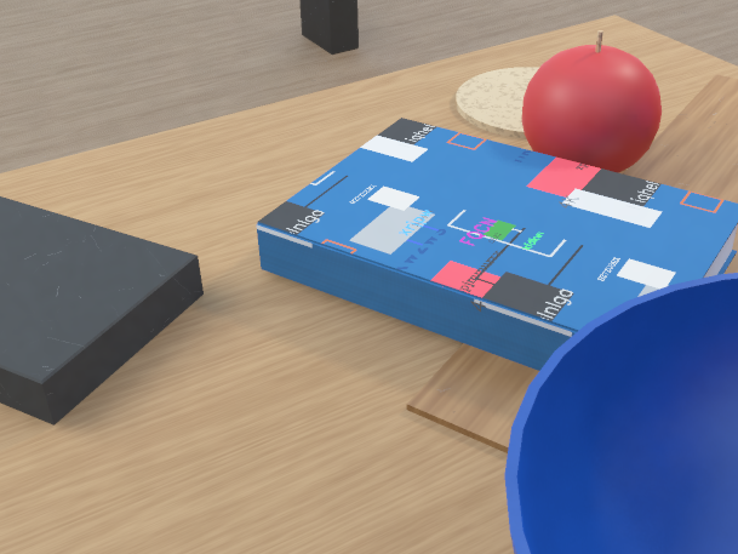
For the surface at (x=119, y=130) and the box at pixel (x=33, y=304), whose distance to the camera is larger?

the surface at (x=119, y=130)

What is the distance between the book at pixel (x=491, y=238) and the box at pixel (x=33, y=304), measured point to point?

around 0.186 m

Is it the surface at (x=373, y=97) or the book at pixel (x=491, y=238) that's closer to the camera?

the book at pixel (x=491, y=238)

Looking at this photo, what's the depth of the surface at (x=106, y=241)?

around 0.412 m

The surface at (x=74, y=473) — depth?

around 0.329 m

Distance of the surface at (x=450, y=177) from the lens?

around 0.440 m

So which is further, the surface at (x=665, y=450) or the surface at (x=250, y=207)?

the surface at (x=250, y=207)

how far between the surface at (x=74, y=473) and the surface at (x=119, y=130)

around 2.100 m

